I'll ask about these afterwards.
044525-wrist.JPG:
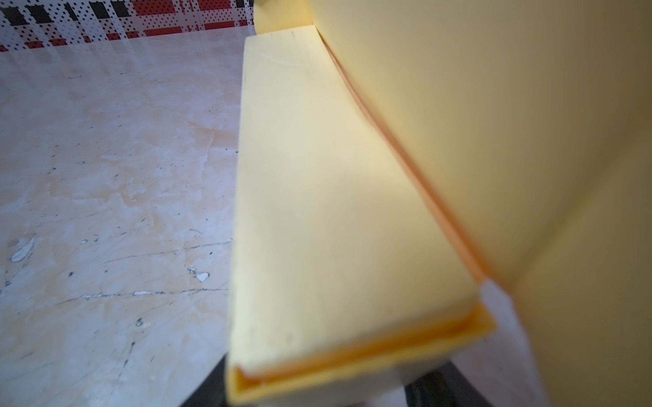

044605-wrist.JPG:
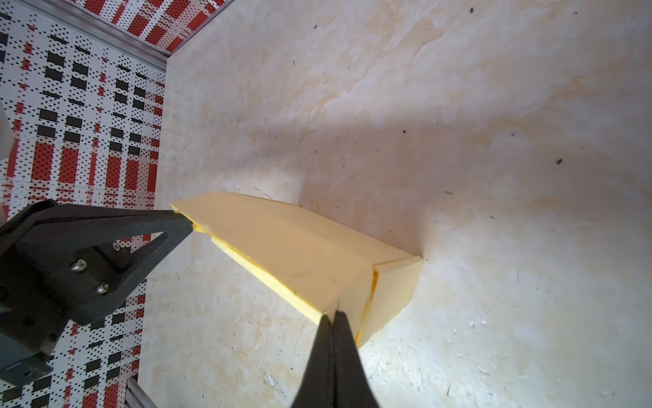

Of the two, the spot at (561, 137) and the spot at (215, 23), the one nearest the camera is the spot at (561, 137).
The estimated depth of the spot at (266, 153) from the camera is 32.3 centimetres.
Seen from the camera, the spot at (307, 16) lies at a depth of 30.1 centimetres.
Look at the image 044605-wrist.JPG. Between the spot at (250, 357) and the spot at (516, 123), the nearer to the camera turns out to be the spot at (516, 123).
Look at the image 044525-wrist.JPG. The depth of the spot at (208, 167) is 20.7 centimetres.
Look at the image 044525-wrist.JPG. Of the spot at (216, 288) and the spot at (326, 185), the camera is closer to the spot at (326, 185).
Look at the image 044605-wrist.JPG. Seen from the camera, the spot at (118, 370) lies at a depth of 52.0 centimetres.
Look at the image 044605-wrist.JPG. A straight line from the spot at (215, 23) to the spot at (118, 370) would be 73.6 centimetres long.
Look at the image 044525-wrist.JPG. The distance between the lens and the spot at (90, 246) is 15.3 centimetres.
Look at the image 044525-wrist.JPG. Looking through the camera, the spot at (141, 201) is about 17.9 centimetres away.
